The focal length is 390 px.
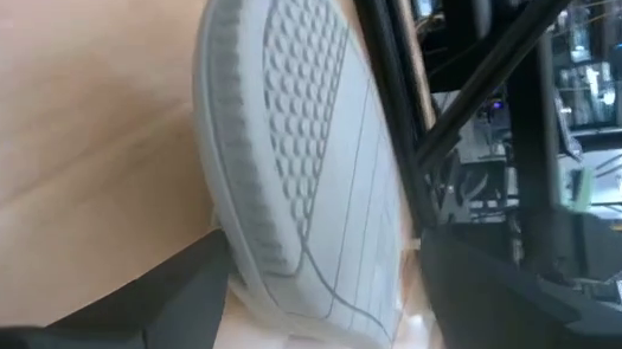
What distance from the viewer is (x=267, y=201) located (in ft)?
0.310

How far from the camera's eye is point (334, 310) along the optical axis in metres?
0.120

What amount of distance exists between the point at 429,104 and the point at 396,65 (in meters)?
0.154

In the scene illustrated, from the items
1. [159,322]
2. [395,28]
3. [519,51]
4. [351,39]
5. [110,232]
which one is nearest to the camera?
[159,322]

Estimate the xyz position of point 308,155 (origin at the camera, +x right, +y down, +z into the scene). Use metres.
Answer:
(-0.001, -0.005, 0.112)

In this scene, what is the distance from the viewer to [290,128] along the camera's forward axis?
0.344 feet

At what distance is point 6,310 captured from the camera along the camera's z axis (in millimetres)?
97

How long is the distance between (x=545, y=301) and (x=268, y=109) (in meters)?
0.071

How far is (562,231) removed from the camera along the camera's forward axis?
390 millimetres

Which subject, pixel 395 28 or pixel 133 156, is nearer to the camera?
pixel 133 156

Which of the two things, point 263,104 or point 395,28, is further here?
point 395,28

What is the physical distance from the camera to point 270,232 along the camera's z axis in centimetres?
9.7

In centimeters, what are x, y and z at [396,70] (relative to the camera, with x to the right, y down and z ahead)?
(7.8, -9.6, 35.8)

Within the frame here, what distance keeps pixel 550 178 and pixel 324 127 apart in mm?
382

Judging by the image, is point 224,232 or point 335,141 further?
point 335,141

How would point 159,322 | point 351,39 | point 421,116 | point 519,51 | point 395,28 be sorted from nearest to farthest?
1. point 159,322
2. point 351,39
3. point 519,51
4. point 395,28
5. point 421,116

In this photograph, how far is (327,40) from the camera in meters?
0.130

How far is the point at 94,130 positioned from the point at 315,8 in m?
0.082

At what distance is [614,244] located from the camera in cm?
36.8

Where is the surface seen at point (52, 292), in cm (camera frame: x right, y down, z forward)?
(-7.5, 3.4, 10.7)

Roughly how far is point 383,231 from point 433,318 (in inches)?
13.51

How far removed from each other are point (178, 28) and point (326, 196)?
9.5 cm

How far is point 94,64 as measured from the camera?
122mm
